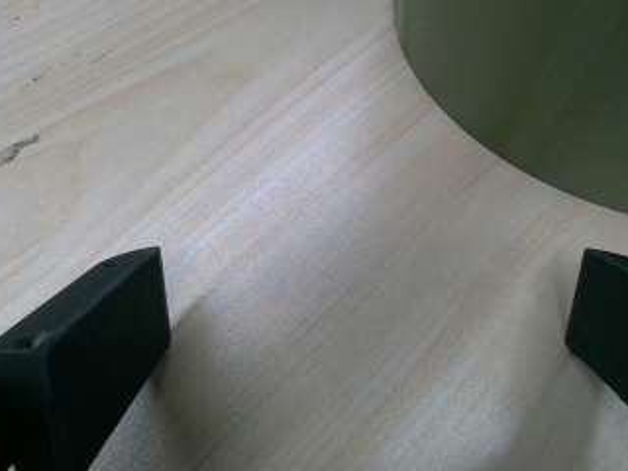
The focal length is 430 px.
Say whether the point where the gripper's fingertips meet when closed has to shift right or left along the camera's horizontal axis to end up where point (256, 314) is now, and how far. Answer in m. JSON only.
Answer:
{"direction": "left", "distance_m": 0.028}

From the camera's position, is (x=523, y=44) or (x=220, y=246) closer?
(x=523, y=44)

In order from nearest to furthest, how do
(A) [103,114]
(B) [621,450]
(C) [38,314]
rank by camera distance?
1. (C) [38,314]
2. (B) [621,450]
3. (A) [103,114]

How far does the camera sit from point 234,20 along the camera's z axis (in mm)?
149

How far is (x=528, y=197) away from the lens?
0.114m

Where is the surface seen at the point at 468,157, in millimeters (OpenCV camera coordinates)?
(44, -22, 120)

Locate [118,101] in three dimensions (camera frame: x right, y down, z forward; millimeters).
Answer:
(-60, -42, 134)

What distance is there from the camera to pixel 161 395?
0.094 metres

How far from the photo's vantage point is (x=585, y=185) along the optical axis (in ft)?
0.353

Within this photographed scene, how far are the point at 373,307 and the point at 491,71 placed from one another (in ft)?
0.210

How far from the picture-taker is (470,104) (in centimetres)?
11.6

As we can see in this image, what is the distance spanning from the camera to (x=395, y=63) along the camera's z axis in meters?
0.138

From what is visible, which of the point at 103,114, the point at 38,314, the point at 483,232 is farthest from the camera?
the point at 103,114

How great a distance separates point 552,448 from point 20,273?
12.9cm

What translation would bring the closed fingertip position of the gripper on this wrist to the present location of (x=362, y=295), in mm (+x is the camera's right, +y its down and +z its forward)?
(-2, 7, -10)

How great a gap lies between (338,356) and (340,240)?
0.029 meters

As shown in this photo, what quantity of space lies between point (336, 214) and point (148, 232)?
0.162 ft

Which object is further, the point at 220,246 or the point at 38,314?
the point at 220,246

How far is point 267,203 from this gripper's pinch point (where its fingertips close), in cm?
3.1

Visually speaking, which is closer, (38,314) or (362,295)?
(38,314)

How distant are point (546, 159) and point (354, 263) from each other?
57 mm

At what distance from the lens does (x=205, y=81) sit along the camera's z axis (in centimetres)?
13.6

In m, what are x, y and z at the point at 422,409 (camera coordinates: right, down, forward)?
(0.024, 0.037, 0.091)

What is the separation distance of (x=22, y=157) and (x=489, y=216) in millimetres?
132

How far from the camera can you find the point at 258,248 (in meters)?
0.109

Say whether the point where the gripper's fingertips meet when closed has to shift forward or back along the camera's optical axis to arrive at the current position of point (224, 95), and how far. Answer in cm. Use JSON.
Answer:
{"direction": "forward", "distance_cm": 2.1}

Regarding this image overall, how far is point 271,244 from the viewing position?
110 millimetres
